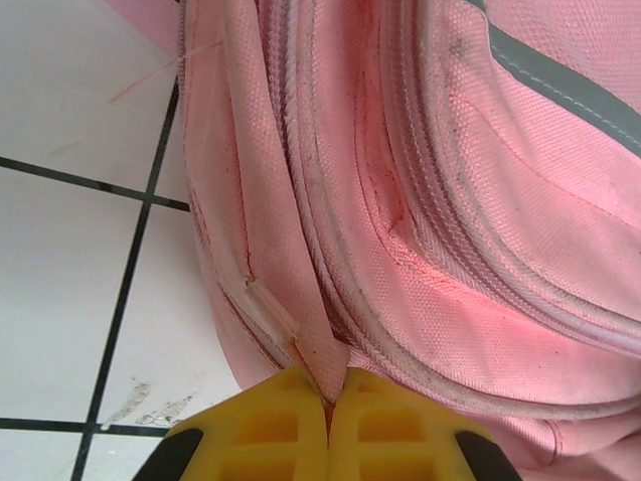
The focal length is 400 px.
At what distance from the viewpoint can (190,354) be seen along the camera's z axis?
180 millimetres

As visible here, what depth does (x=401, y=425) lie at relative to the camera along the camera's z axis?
7.0 centimetres

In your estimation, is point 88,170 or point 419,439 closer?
point 419,439

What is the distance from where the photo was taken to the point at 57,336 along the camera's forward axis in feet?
0.531

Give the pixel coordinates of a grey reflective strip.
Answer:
(561,84)

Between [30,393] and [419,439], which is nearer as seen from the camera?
[419,439]

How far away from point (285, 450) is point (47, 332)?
0.148 meters

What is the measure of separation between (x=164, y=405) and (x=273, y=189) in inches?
5.59

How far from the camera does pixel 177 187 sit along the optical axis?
0.610 feet

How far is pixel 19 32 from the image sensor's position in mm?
169

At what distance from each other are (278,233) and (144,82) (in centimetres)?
15.1

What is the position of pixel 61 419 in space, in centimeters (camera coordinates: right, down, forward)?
(-10.5, 7.3, 16.0)

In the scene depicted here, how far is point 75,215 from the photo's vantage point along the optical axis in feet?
0.555

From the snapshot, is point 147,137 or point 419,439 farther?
point 147,137

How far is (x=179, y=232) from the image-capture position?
0.184m

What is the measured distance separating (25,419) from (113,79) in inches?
5.83

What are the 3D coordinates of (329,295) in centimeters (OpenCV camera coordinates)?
(0.2, 1.2, 8.5)

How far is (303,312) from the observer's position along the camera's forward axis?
77 millimetres
